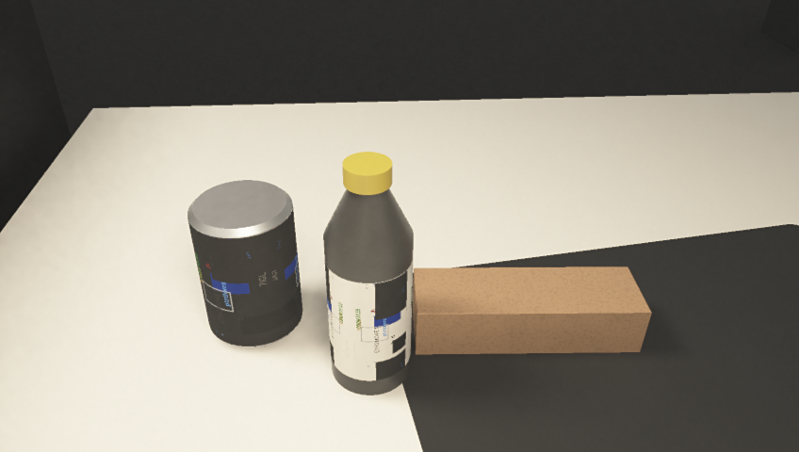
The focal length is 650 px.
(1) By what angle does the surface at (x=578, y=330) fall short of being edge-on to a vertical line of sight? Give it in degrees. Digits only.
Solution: 0
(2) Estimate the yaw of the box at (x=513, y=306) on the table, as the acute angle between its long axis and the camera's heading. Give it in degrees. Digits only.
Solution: 88
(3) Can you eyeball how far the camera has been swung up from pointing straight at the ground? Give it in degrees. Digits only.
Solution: 56
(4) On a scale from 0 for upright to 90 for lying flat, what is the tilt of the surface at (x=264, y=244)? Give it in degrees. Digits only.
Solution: 0
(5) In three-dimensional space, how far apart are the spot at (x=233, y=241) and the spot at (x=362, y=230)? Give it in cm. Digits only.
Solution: 10.2
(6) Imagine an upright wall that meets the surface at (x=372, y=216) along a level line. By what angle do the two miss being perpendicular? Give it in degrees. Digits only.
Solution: 65
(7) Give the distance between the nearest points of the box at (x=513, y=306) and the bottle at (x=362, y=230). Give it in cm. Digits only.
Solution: 0.6
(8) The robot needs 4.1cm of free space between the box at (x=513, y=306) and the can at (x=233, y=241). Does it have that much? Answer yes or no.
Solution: Yes.
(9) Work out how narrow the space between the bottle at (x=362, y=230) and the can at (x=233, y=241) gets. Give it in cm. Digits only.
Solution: 4.1
